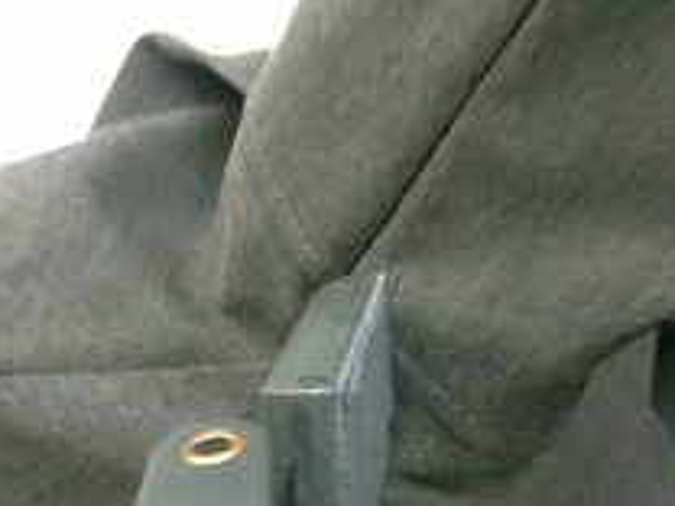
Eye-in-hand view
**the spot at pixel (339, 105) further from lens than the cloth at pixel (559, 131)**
Yes.

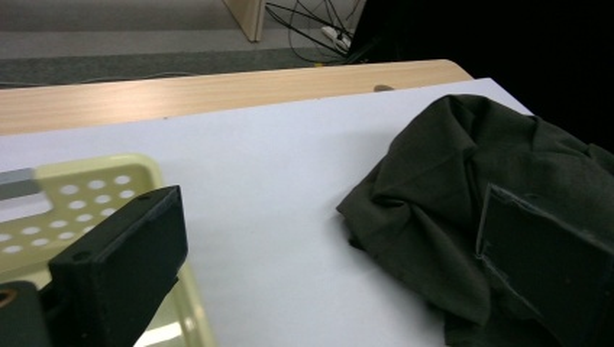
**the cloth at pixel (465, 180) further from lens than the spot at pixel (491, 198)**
Yes.

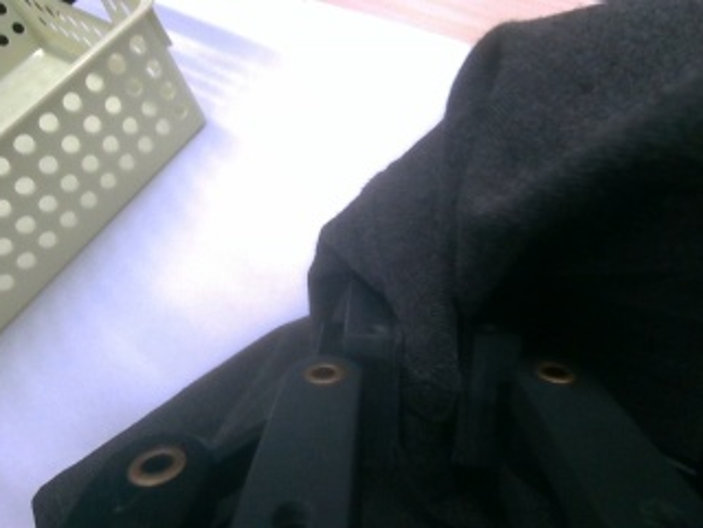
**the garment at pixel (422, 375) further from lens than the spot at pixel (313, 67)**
No.

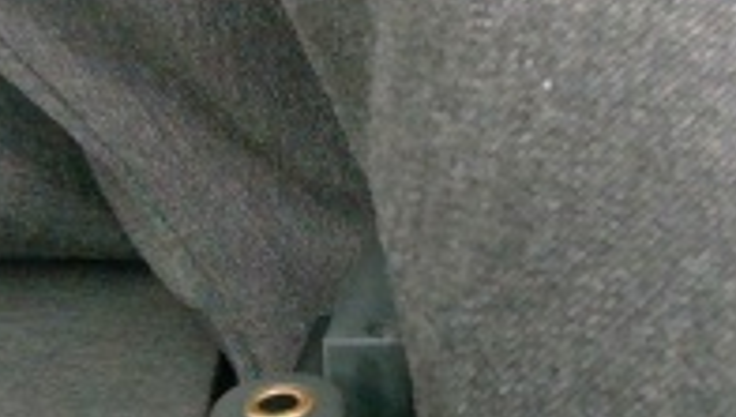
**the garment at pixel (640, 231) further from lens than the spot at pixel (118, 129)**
No.

